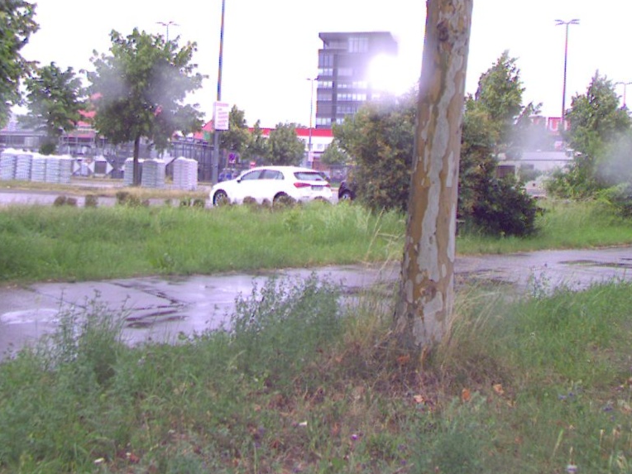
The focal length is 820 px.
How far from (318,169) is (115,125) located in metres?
14.5

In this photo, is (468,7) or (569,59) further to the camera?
(569,59)

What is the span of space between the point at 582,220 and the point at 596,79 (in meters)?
18.9

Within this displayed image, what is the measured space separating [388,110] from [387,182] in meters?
1.58

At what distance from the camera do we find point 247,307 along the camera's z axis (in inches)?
339

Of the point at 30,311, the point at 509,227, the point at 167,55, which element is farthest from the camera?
the point at 167,55

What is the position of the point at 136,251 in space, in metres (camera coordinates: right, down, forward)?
(-2.90, 0.22, 13.10)

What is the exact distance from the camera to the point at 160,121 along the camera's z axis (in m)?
37.4

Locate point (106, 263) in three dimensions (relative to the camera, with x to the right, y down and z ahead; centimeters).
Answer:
(-284, 34, 1094)

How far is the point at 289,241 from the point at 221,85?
2401 cm

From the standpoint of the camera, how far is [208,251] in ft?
38.4

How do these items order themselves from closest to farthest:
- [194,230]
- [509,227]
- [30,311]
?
1. [30,311]
2. [194,230]
3. [509,227]

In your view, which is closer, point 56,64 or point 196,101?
point 196,101

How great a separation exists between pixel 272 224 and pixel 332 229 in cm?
122

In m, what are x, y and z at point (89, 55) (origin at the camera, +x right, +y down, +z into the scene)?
(-10.24, -7.85, 35.96)

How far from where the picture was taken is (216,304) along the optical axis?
29.3 ft

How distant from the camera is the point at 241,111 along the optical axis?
177 feet

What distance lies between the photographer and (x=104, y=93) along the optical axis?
36.3m

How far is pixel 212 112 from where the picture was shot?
1431 inches

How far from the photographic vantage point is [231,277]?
36.4ft

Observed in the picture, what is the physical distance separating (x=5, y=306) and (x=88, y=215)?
759 centimetres

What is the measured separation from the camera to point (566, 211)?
2159 centimetres
